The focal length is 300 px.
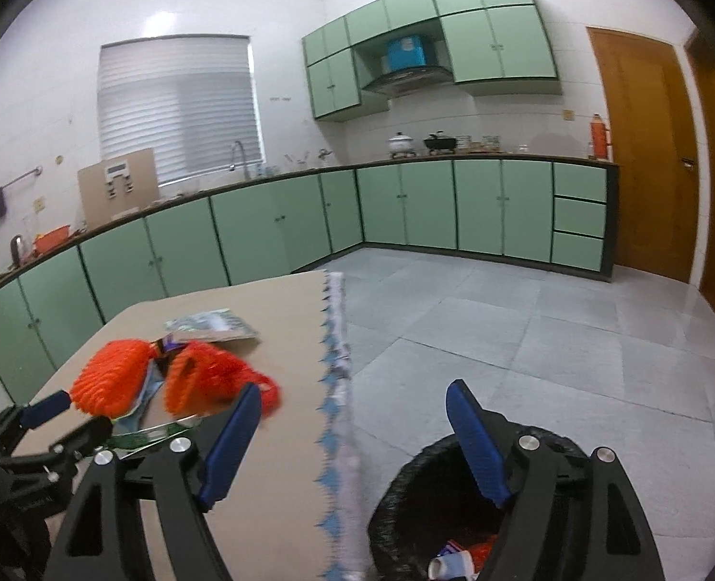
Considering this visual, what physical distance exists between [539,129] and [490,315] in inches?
68.11

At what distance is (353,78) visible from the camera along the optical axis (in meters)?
2.223

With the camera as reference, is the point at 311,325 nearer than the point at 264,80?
Yes

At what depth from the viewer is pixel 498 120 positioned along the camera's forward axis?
198.6 cm

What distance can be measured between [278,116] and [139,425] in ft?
9.486

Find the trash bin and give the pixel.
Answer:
(401, 516)

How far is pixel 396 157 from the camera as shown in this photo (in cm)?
243.8

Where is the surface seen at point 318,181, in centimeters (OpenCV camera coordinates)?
(-30.8, -87.7, 224.9)

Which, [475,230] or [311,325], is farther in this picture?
[475,230]

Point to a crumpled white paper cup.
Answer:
[449,565]

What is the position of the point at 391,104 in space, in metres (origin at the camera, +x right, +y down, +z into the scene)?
(0.350, -1.900, 2.551)

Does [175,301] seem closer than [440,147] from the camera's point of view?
Yes

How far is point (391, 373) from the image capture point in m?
1.046

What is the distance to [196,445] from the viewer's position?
0.225 ft

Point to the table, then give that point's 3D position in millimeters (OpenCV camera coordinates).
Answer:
(257,458), at (-78, 130, 192)

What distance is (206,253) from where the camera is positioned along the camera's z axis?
5.462ft

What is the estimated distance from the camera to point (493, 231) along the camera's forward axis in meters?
1.925

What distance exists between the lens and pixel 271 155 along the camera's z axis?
2.436 m

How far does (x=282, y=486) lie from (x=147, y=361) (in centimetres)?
21.8

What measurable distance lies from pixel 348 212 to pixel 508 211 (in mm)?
1370
